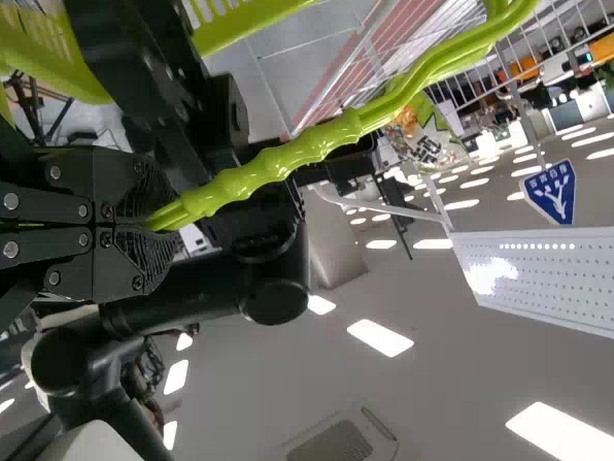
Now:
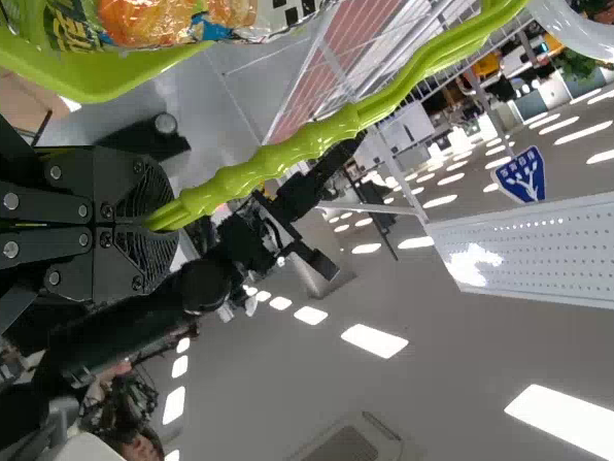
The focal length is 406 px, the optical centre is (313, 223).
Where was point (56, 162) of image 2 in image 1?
on the gripper
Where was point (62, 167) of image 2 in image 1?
on the gripper
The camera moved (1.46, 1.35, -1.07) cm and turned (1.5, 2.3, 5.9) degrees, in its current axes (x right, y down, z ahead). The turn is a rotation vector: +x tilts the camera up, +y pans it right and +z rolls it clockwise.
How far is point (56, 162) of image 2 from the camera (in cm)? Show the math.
Match in image 1: it moves with the camera, so can't triangulate
Estimated depth: about 13.9 cm
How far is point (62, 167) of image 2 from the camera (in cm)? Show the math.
Match in image 1: it moves with the camera, so can't triangulate
Estimated depth: about 14.0 cm
